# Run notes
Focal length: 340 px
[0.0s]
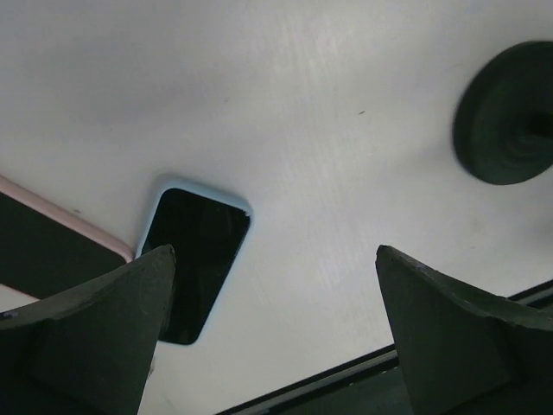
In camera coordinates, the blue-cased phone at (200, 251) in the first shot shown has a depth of 27 cm.
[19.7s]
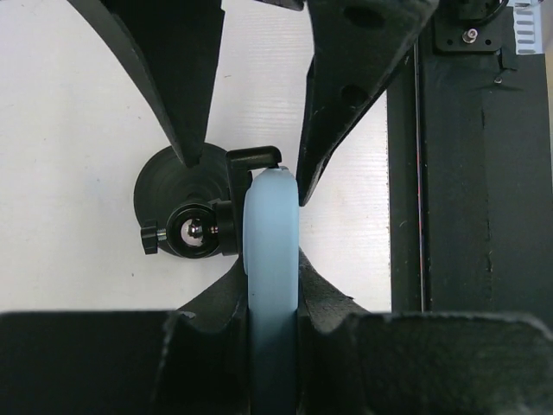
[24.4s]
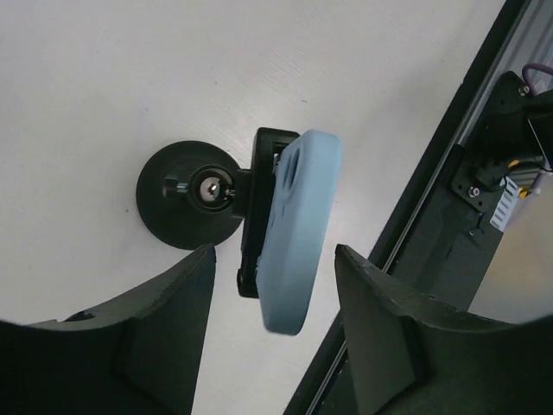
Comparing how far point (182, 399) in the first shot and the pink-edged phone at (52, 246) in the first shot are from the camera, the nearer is the pink-edged phone at (52, 246) in the first shot.
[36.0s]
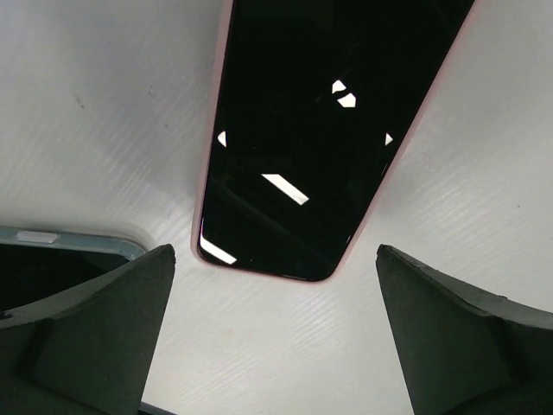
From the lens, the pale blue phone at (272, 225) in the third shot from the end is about 9 cm away.
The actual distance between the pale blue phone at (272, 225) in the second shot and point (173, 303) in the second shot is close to 29 cm.
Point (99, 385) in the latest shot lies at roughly 9 cm from the camera.
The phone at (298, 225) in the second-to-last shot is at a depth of 11 cm.
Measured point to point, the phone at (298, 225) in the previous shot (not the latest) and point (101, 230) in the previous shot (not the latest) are 28 cm apart.
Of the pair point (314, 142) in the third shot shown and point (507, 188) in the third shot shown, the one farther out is point (507, 188) in the third shot shown.
